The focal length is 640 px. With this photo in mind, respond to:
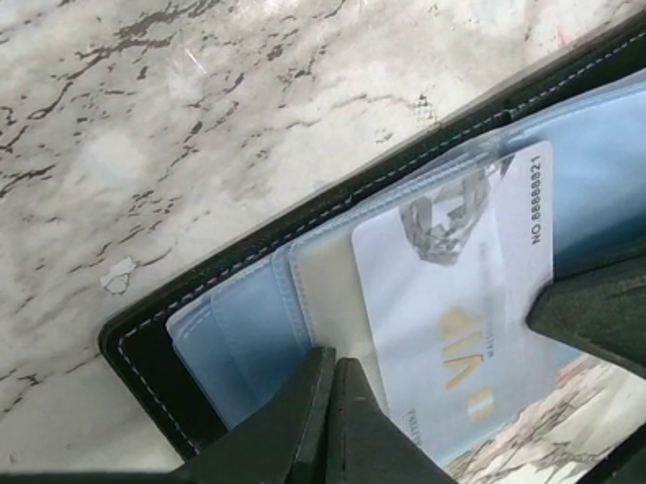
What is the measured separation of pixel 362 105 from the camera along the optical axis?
0.132m

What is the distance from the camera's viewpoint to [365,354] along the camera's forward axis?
15.4cm

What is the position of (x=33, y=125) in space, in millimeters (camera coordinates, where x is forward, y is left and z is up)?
(103, 45, 18)

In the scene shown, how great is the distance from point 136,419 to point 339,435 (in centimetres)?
6.3

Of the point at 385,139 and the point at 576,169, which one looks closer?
the point at 385,139

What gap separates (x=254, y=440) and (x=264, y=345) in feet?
0.165

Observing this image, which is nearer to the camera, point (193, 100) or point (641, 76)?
point (193, 100)

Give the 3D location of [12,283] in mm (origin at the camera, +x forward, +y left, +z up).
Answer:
(112, 53, -7)

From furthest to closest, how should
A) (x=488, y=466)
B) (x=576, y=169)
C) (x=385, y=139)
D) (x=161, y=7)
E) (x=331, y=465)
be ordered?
(x=488, y=466) → (x=576, y=169) → (x=385, y=139) → (x=161, y=7) → (x=331, y=465)

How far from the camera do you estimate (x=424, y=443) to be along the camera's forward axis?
0.179m

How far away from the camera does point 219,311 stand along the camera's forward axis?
132 millimetres

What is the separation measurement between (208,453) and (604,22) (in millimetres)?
137

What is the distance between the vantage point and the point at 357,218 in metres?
0.138

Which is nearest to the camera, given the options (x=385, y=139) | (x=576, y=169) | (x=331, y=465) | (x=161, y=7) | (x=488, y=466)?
(x=331, y=465)

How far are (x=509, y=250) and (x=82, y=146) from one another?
0.103m

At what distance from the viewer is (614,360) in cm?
16.8

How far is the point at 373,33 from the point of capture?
12.6 cm

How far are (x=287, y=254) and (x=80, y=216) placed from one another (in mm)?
41

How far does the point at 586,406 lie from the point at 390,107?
0.562ft

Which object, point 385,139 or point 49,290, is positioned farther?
point 385,139

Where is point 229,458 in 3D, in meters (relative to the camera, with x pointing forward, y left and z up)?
(0.083, 0.012, -0.029)

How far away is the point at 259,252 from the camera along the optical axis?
0.434 ft

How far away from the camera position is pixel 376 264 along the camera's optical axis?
0.473ft
